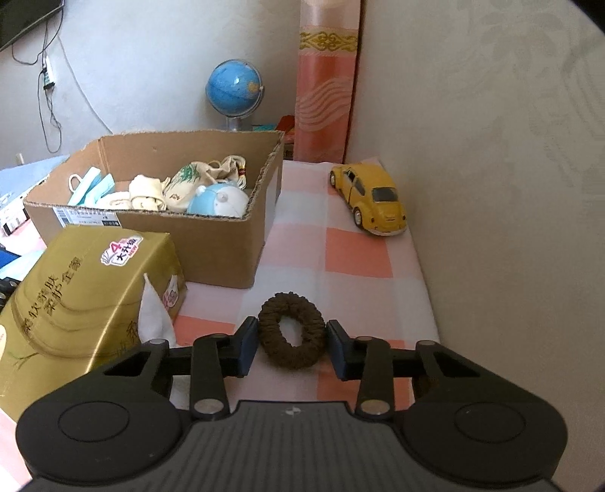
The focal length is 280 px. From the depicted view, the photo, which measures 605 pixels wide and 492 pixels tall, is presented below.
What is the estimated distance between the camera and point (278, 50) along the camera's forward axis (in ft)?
2.789

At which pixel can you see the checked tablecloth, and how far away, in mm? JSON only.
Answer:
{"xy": [356, 249], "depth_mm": 234}

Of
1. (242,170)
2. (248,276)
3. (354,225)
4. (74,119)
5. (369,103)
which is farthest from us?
(74,119)

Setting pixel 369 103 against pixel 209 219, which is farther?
pixel 369 103

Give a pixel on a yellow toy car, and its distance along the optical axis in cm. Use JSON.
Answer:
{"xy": [369, 199], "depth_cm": 24.0}

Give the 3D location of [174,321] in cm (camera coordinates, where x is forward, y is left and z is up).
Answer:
(17.2, 8.0, -4.1)

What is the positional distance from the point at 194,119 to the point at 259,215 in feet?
3.642

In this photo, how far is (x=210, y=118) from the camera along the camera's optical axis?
104.6 cm

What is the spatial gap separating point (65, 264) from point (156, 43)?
1201 millimetres

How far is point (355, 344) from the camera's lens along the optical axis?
0.327 feet

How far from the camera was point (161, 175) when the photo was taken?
27.8 centimetres

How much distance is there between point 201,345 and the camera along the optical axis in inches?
3.46

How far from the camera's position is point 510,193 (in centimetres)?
11.4

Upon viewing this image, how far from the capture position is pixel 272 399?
0.139 meters

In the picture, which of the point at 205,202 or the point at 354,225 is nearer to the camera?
the point at 205,202

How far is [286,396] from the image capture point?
141 millimetres

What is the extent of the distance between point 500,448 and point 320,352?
0.342 feet

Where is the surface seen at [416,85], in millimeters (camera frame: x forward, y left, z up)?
(240, -130, 187)

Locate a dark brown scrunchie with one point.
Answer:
(291,333)

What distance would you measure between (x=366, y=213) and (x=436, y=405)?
206 millimetres
